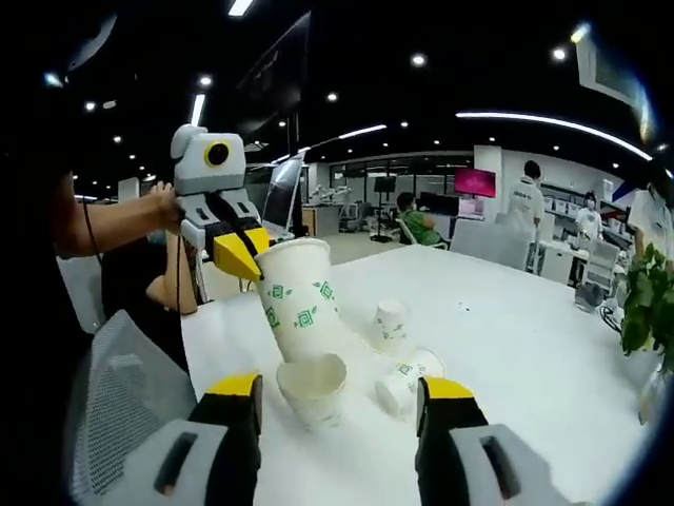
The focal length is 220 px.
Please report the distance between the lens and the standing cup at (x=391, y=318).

The z-distance from the camera to the standing cup at (x=391, y=318) is 35.8 centimeters.

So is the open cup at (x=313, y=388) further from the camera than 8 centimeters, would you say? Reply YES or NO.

YES

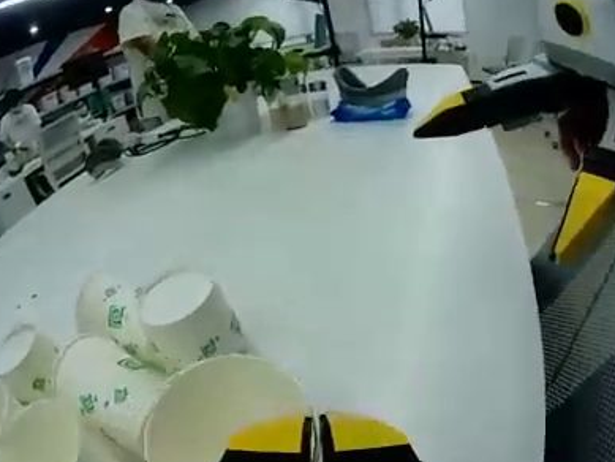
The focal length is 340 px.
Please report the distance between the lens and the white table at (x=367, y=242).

The z-distance from the camera to the white table at (x=367, y=242) is 33.9 centimeters.

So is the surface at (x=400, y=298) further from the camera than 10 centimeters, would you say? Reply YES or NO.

YES

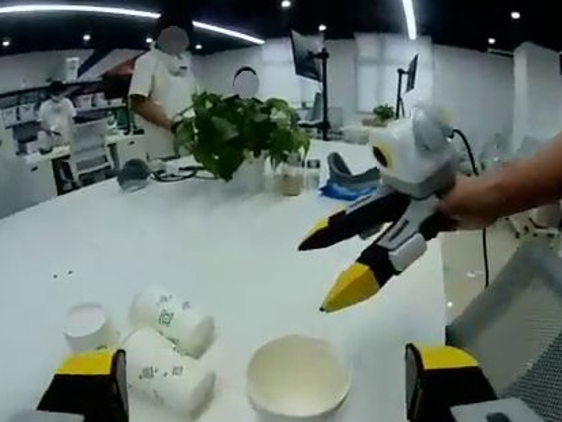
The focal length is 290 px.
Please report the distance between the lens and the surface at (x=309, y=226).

The z-distance from the camera to the surface at (x=309, y=226) is 65.0 centimeters.

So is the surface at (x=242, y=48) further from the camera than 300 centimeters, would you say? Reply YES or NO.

YES

